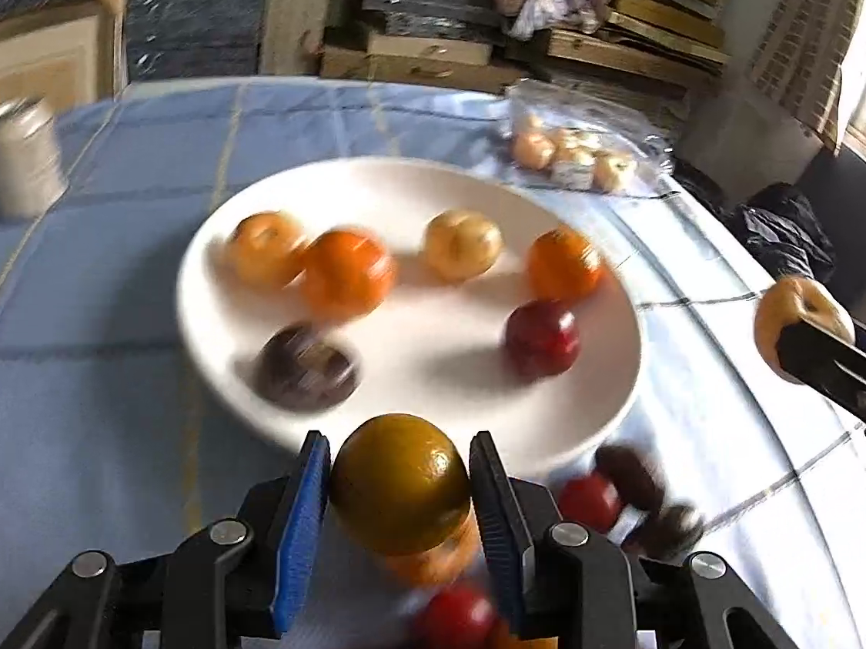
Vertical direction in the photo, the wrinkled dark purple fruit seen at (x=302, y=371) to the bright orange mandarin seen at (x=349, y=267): up.
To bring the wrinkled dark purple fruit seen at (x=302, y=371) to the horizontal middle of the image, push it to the right.
